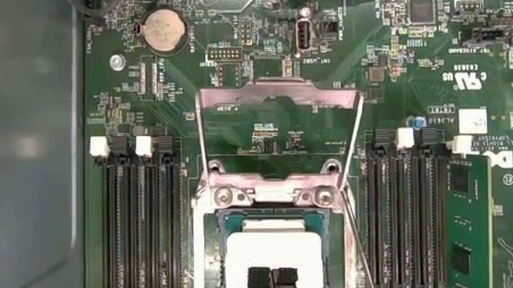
[INFO] spatial distance the green board at pixel (x=420, y=64) to the cpu cover at pixel (x=278, y=91) (cm): 7
[INFO] the round coin battery physical width (cm): 2
